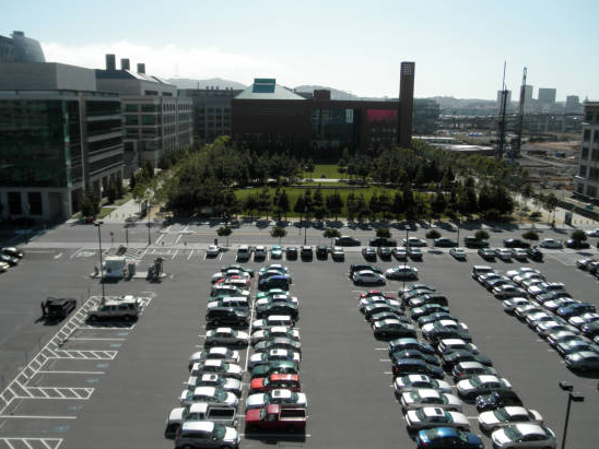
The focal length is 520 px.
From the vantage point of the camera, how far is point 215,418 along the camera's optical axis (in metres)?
21.8

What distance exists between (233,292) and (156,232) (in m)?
23.0

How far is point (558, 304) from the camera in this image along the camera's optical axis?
35901 millimetres

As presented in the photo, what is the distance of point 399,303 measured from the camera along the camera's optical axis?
36.1 meters

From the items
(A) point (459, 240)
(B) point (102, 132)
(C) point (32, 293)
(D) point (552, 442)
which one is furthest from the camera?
(B) point (102, 132)

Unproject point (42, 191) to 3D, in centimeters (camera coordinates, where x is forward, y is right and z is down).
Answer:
(5955, -2992, -381)

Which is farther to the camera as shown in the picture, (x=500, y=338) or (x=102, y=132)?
(x=102, y=132)

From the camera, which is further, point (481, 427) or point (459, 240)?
point (459, 240)

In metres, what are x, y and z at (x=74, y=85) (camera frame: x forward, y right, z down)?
(71.36, -31.32, -19.34)

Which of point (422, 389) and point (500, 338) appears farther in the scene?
point (500, 338)

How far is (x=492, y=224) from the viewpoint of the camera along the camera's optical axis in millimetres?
62373

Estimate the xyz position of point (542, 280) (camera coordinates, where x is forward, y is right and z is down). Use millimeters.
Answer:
(41173, 19042, 4364)

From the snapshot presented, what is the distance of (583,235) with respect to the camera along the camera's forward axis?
52952 mm

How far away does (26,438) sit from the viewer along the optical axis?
20.8 m

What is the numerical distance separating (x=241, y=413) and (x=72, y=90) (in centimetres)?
5679

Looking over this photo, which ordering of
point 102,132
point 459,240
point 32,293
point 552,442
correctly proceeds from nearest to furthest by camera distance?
point 552,442 < point 32,293 < point 459,240 < point 102,132

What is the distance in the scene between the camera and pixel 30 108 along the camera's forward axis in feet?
189

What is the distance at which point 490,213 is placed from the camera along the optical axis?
62.9 meters

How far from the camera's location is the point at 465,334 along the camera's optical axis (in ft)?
99.4

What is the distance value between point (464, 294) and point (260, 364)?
62.9 ft

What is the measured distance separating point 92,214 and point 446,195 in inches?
1801

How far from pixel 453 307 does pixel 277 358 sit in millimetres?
15060

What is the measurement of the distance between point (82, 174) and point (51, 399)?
1839 inches
